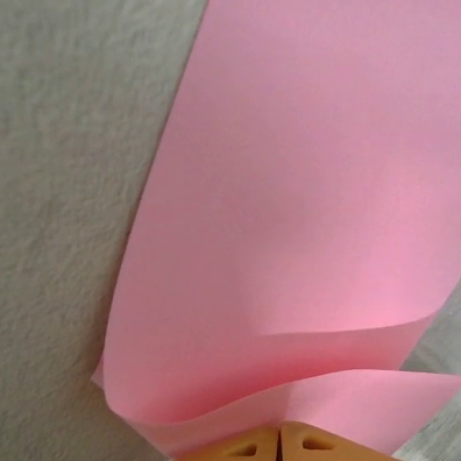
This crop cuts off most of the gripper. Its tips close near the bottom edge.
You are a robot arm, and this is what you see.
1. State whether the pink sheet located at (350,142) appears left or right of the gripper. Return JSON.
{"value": "right"}
